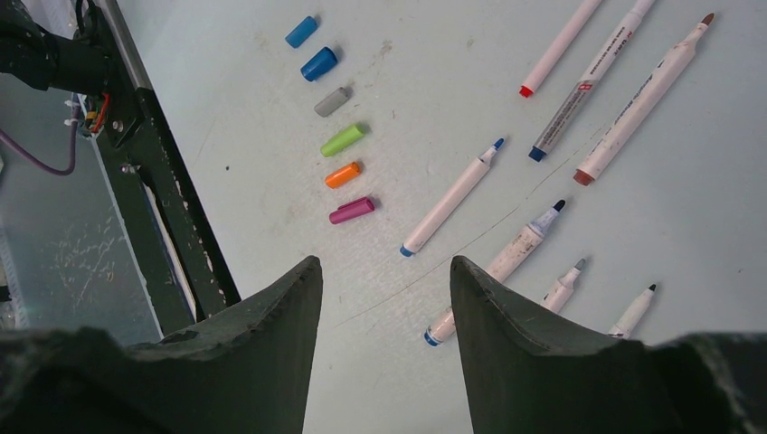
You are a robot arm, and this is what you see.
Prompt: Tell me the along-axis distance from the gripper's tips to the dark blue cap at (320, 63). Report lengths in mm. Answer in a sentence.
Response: In the pointing direction, the distance still to close between the jaws and the dark blue cap at (320, 63) is 234 mm.

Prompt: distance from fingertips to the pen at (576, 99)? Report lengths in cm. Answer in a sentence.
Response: The separation between the fingertips and the pen at (576, 99) measures 18 cm.

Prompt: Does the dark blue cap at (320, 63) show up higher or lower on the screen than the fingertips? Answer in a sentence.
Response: The dark blue cap at (320, 63) is higher in the photo.

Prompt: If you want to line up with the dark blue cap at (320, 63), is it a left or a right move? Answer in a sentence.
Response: Relative to the end effector, the dark blue cap at (320, 63) falls on the left.

